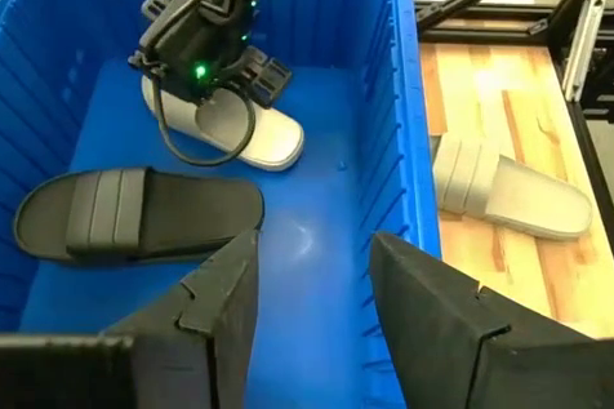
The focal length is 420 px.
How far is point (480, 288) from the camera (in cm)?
7.3
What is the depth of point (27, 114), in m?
0.469
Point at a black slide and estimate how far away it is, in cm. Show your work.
Pixel: (120, 216)
Opposite edges: (15, 222), (263, 208)
Size in pixels = sqrt((263 - 15)^2 + (222 - 208)^2) = 248 px
True size ≈ 25.4 cm
Distance = focal length * true size / size in pixels = 420 * 25.4 / 248 = 43.0 cm
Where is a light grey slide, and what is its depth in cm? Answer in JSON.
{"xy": [490, 189], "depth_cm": 48.8}
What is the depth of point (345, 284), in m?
0.498
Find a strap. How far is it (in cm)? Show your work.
Pixel: (108, 191)
Opposite edges: (70, 211), (142, 211)
Size in pixels = 142 - 70 = 72 px
True size ≈ 7.2 cm
Distance = focal length * true size / size in pixels = 420 * 7.2 / 72 = 42.0 cm
